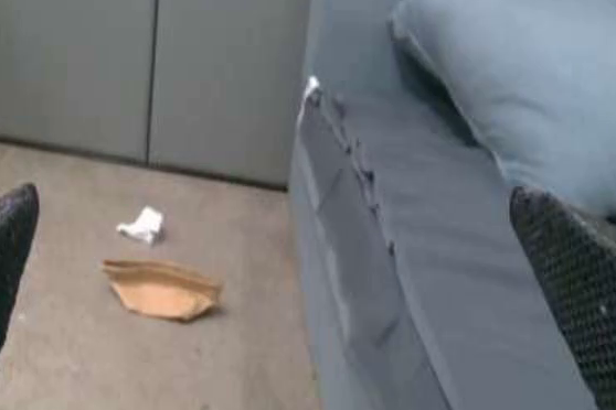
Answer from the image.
<question>What does the brown bag at (161, 290) measure lengthwise? Use mm. Number only.</question>
<answer>197</answer>
